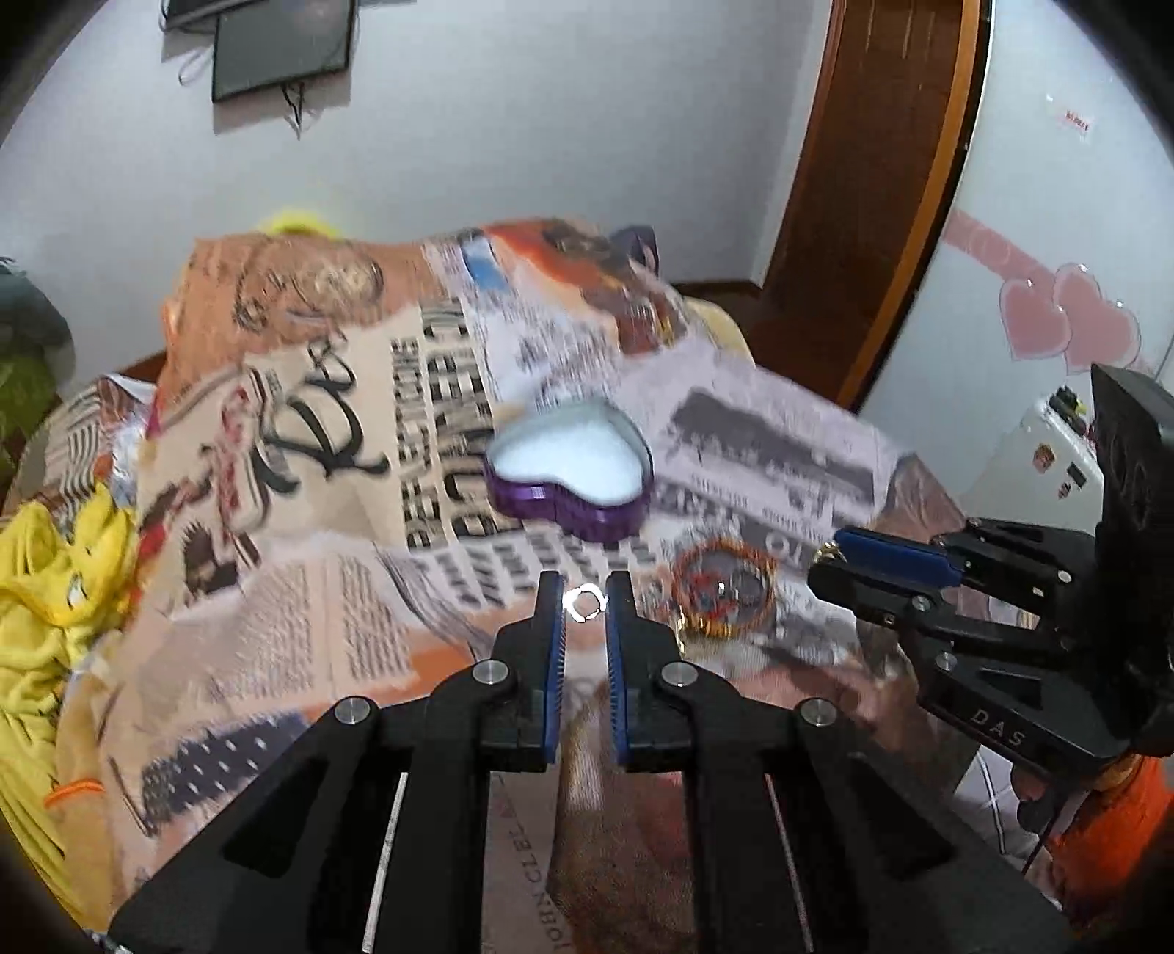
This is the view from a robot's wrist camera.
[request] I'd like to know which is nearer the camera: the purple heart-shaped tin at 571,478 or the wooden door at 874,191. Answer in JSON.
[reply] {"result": "purple heart-shaped tin"}
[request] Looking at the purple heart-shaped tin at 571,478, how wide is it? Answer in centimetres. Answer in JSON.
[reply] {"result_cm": 10.1}
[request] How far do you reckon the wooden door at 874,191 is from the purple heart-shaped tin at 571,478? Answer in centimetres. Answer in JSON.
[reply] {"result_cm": 197.4}
